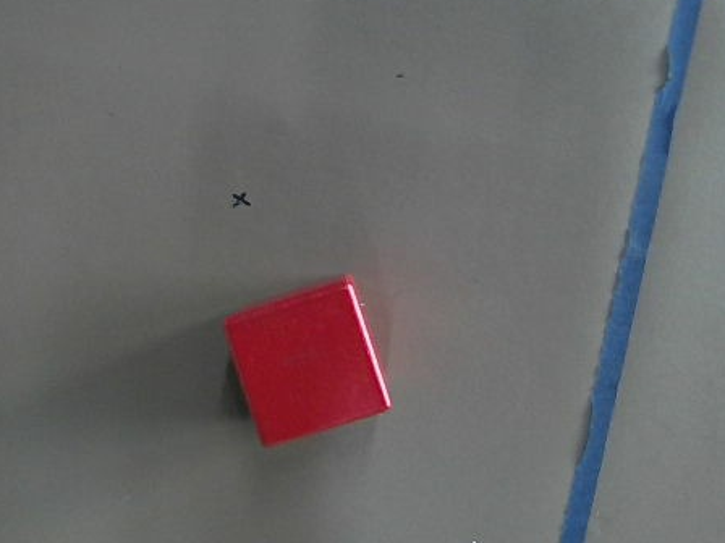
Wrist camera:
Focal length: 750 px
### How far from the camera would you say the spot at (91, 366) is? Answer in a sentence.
The photo places the spot at (91, 366) at a depth of 31.7 centimeters.

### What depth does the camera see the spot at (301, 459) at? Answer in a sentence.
The camera sees the spot at (301, 459) at a depth of 32.1 centimeters.

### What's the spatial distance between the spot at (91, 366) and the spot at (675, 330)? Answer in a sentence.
The Euclidean distance from the spot at (91, 366) to the spot at (675, 330) measures 24.6 centimeters.

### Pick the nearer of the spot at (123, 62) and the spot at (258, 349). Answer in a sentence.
In the comparison between the spot at (123, 62) and the spot at (258, 349), the closer to the camera is the spot at (258, 349).

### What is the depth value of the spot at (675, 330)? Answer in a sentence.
In camera coordinates, the spot at (675, 330) has a depth of 31.9 centimeters.

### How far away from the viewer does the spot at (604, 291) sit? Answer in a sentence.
Along the camera's viewing axis, the spot at (604, 291) is 31.8 centimeters out.

